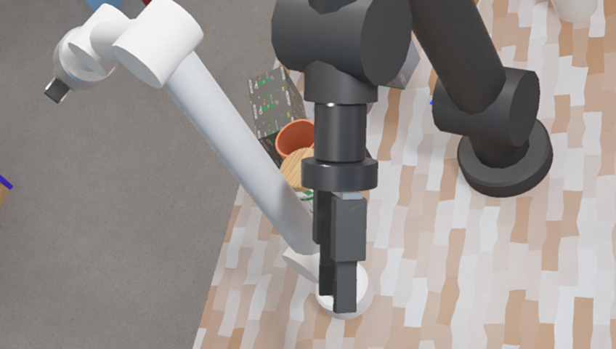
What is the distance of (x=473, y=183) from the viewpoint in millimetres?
1184

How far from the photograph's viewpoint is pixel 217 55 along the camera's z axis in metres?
2.836

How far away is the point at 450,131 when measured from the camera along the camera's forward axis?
112.7cm

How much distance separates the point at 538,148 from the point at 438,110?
160 millimetres

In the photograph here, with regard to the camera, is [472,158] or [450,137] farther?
[450,137]

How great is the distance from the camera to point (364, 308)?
1156mm

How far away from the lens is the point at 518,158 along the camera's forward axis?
1157 millimetres

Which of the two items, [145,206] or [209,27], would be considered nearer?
[145,206]

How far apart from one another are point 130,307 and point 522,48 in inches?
56.93

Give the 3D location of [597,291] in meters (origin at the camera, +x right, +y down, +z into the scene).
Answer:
(0.349, 0.142, 1.059)

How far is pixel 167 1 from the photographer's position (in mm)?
785

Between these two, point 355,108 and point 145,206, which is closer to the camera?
point 355,108

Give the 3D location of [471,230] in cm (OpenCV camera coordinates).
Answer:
(21.9, 7.5, 117.2)

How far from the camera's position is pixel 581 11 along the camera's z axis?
4.209 ft

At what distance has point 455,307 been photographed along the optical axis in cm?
111.8

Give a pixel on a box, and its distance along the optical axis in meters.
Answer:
(274, 107), 1.325 meters

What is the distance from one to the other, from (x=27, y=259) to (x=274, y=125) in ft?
5.206

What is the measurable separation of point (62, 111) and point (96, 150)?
274 millimetres
